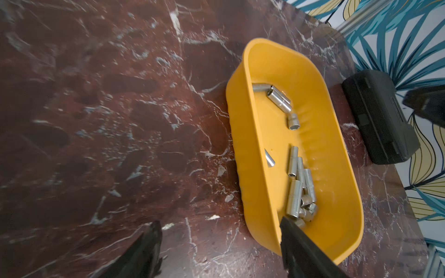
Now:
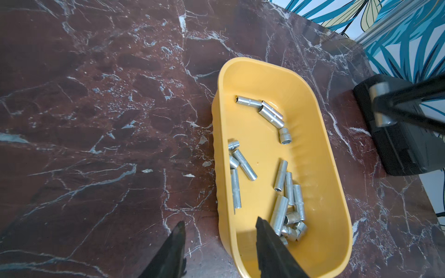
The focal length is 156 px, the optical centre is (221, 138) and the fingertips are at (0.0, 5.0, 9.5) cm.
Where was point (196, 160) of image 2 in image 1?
[218, 196]
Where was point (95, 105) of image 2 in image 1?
[85, 155]
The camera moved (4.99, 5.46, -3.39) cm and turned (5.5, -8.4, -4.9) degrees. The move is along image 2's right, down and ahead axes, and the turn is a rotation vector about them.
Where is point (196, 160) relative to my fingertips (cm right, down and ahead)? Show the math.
Same point in image 1: (218, 196)
Lens distortion: small
Corrected for the turn = (218, 196) rotated by (-5.5, 8.4, 4.9) degrees = (235, 215)
Disparity in y = 215 - 160 = 55 px
Pixels from centre = 215 - 138 = 77 px
Depth = (focal length × move down - pixels from centre × move ahead) / disparity = (156 × 5.46 - 77 × (-3.39)) / 55 = (851.76 - (-261.03)) / 55 = 1112.79 / 55 = 20.2 cm
Right of the camera ≈ -3.3 cm
Down from the camera ≈ 2.7 cm
Offset = (right, down, depth) - fingertips = (-3.3, 2.7, 20.2) - (0.0, 5.0, 9.5) = (-3.3, -2.3, 10.7) cm
Between the fingers? no
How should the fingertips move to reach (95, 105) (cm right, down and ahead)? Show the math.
Same point in image 1: (85, 155)
Lens distortion: small
Corrected for the turn = (85, 155) rotated by (-5.5, 8.4, 4.9) degrees = (118, 158)
Disparity in y = 158 - 105 = 53 px
Pixels from centre = 158 - 138 = 20 px
Depth = (focal length × move down - pixels from centre × move ahead) / disparity = (156 × 5.46 - 20 × (-3.39)) / 53 = (851.76 - (-67.8)) / 53 = 919.56 / 53 = 17.4 cm
Right of the camera ≈ -14.2 cm
Down from the camera ≈ -3.5 cm
Offset = (right, down, depth) - fingertips = (-14.2, -3.5, 17.4) - (0.0, 5.0, 9.5) = (-14.2, -8.5, 7.9) cm
Between the fingers? no
